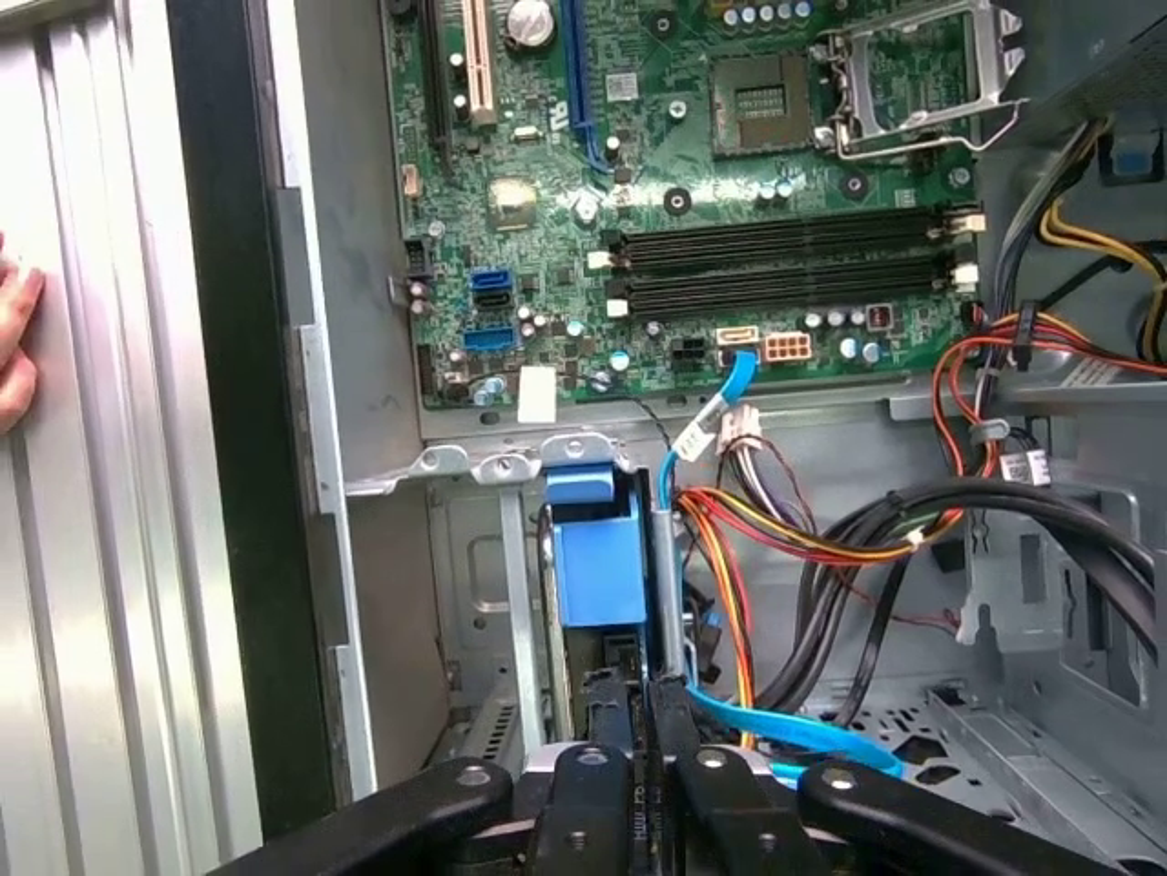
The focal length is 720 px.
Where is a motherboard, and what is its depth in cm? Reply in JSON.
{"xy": [633, 205], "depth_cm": 31.4}
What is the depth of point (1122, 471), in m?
0.230
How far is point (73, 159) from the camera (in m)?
0.343
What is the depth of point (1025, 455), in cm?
27.7
